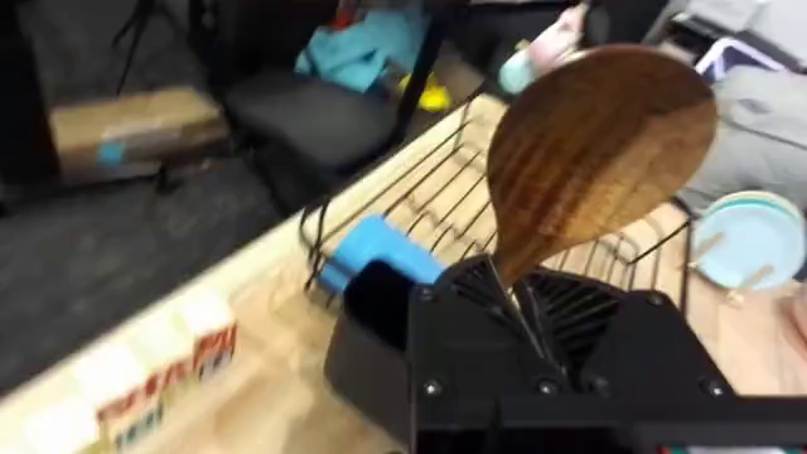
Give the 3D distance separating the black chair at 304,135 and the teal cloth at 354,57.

73.9 cm

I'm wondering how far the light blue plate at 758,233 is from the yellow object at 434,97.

138.5 cm

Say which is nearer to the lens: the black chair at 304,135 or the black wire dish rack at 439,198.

the black wire dish rack

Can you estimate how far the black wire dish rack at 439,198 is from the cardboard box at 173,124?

137.6 cm

